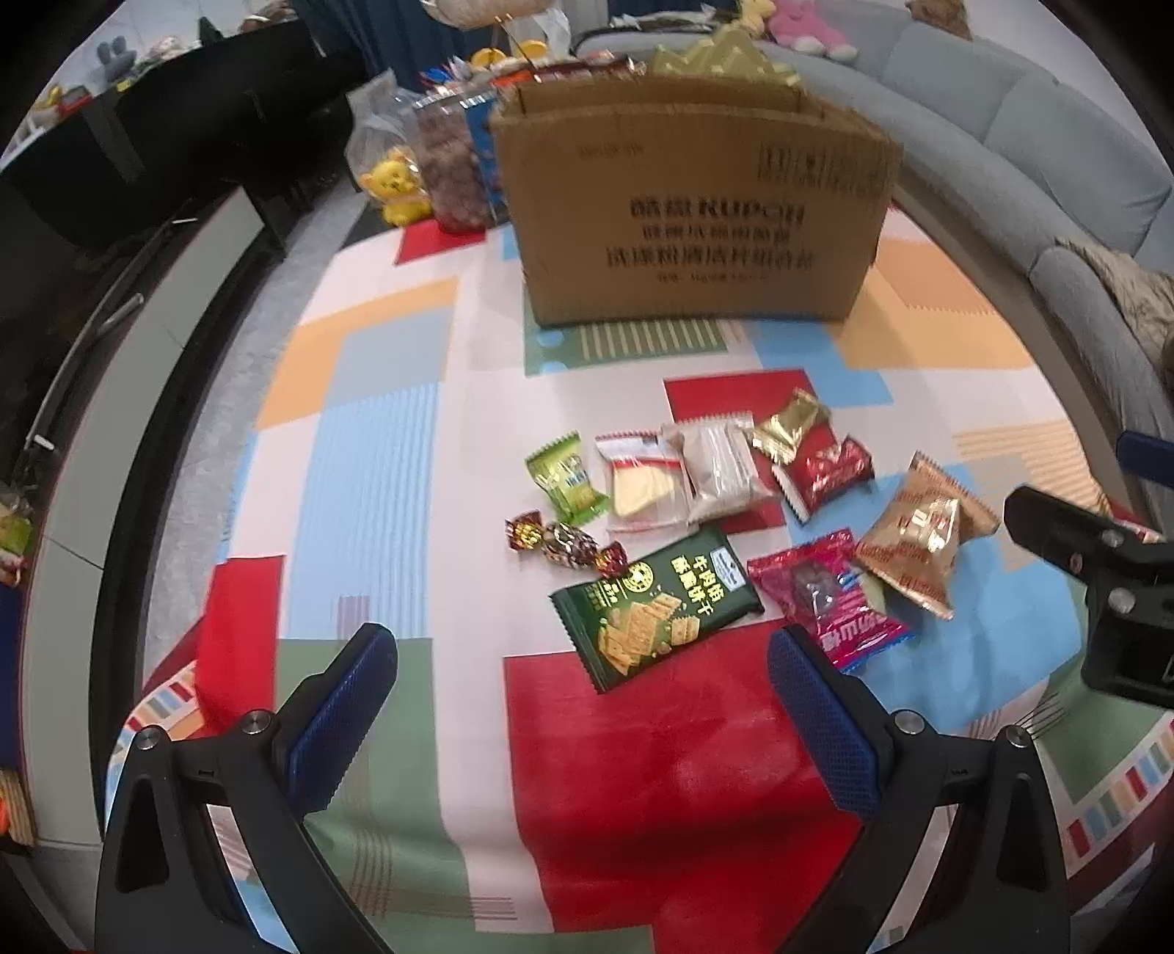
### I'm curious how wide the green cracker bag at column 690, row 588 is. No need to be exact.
4 cm

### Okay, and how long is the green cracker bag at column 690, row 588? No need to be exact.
Around 8 cm long.

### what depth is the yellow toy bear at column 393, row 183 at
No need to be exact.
The yellow toy bear at column 393, row 183 sits about 37 cm away.

